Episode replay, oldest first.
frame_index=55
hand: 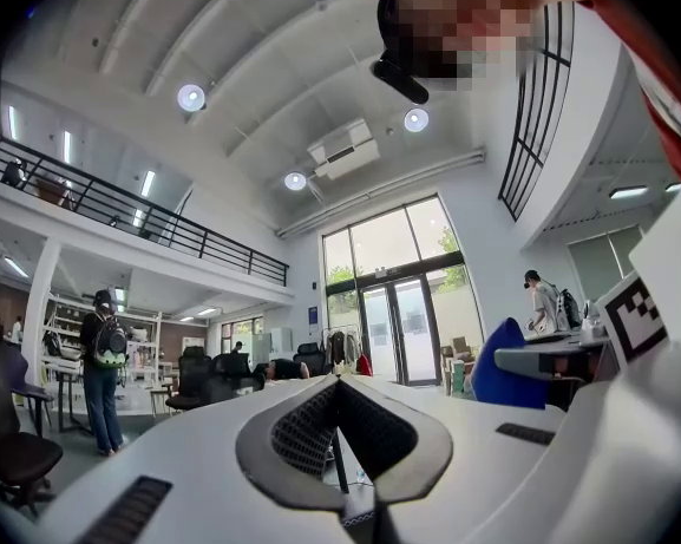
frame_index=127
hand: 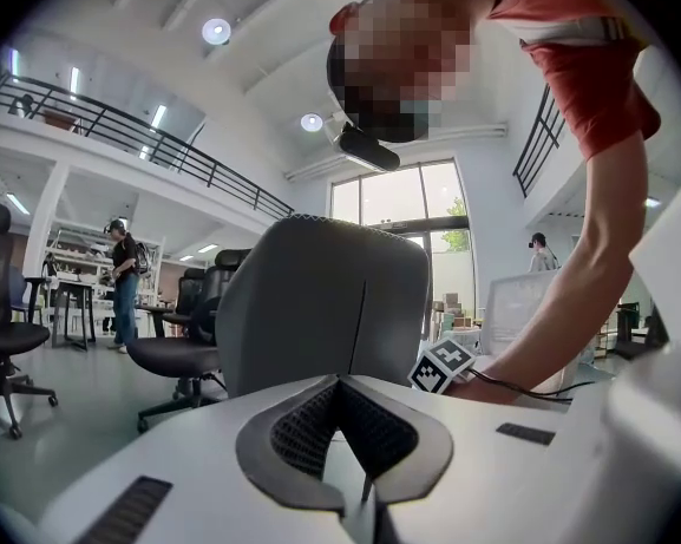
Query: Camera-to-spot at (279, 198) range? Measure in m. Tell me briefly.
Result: I'd estimate 5.36 metres.
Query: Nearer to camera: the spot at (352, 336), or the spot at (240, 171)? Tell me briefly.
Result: I'd say the spot at (352, 336).
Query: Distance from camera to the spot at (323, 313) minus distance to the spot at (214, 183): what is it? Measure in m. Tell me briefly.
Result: Approximately -3.24 metres.
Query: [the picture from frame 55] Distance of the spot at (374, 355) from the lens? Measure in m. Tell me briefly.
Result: Around 4.16 metres.
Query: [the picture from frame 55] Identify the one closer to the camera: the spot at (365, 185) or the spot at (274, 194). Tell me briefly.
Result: The spot at (365, 185) is nearer.
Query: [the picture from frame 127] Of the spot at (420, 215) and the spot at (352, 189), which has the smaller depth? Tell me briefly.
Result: Pretty sure it's the spot at (420, 215).
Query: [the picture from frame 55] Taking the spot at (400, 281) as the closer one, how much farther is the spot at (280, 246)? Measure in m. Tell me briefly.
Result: by 1.56 metres
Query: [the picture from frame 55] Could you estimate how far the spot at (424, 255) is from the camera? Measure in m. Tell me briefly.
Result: Somewhere near 4.16 metres.
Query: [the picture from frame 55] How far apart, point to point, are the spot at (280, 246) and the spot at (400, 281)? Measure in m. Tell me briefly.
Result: They're about 4.03 metres apart.
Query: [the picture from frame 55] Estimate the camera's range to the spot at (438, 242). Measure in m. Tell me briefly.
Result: 4.08 metres from the camera.
